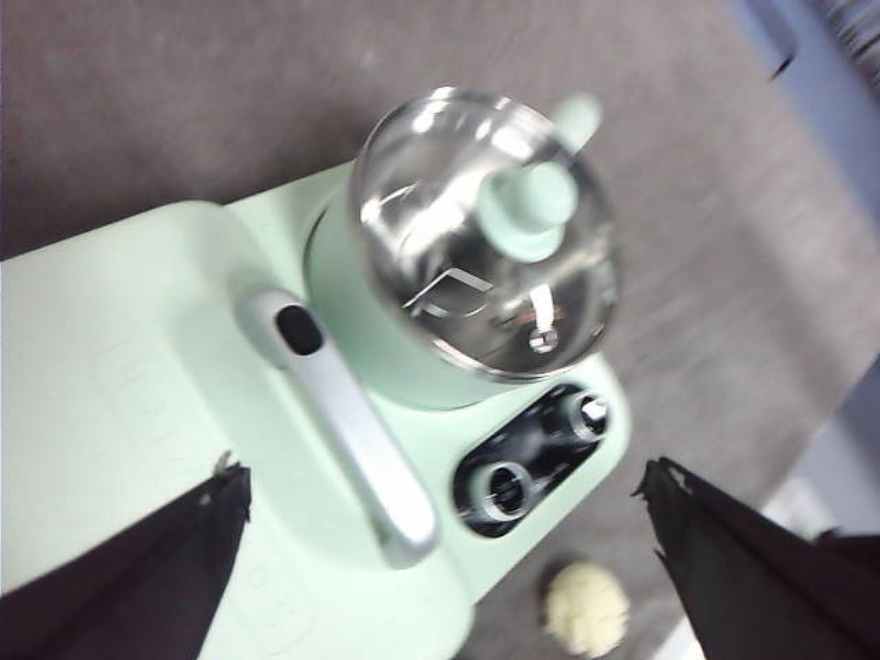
**Question:** Down or up in the picture: which way must the knob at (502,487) go to end up at the lid?
**Answer:** up

**Question:** Keeping the gripper fixed, which way in the image must the knob be moved to line up with it: left or right?
**Answer:** left

**Question:** Can you tell me which way the gripper should slide sideways to avoid the lid?
**Answer:** left

